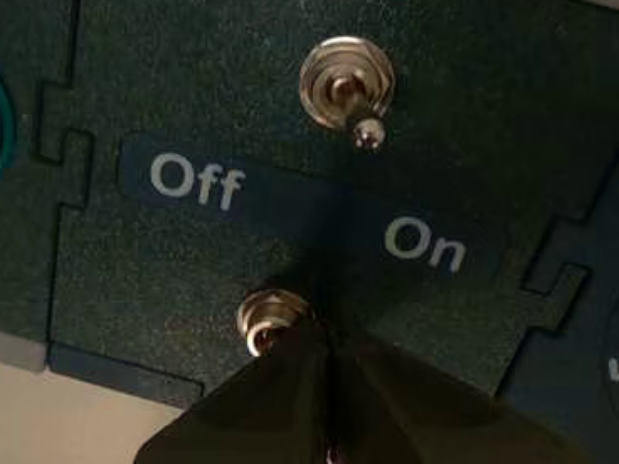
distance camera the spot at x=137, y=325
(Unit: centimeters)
15.9 centimeters

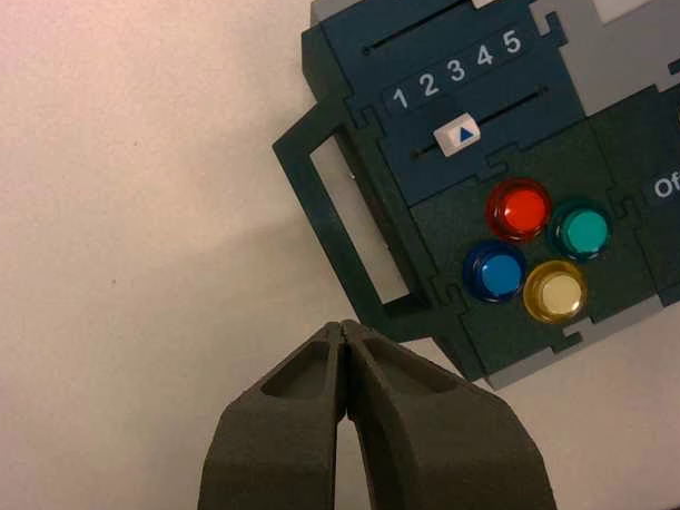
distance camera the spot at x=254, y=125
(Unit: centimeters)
30.3 centimeters

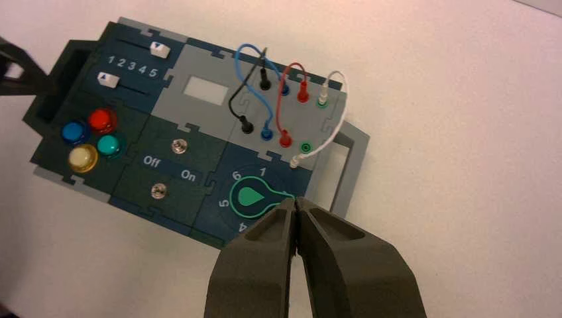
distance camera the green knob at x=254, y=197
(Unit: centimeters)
28.1 centimeters

